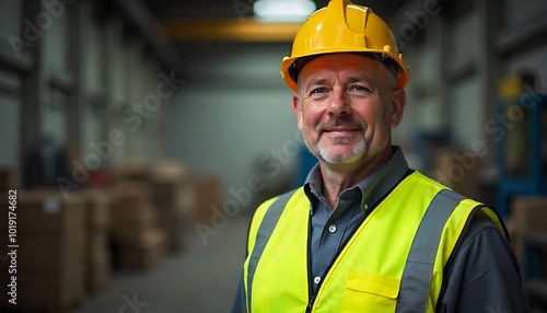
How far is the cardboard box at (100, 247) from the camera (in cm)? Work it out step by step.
Endpoints: (98, 230), (98, 263)
Real size: about 35.8 cm
Apparent size = 263 - 230 = 33 px
Focal length: about 550 px
Depth = focal length * real size / apparent size = 550 * 35.8 / 33 = 596.7 cm
